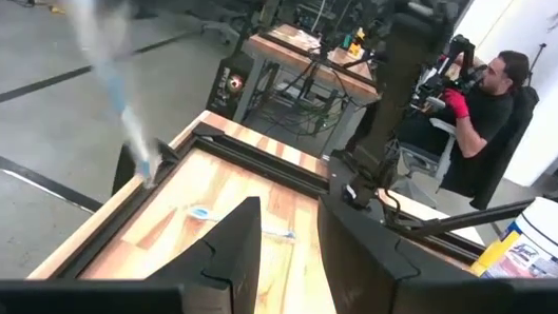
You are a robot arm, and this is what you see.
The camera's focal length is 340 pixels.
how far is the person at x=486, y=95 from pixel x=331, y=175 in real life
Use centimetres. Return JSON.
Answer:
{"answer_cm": 158}
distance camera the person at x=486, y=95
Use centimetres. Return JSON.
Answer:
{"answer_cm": 192}
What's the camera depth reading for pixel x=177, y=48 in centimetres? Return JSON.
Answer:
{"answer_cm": 381}
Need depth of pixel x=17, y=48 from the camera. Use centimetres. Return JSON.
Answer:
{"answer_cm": 246}
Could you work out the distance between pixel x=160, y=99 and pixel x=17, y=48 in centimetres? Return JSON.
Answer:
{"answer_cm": 114}
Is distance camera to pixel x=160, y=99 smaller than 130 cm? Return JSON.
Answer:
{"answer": false}
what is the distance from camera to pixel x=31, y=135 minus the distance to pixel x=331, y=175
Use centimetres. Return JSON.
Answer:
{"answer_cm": 100}
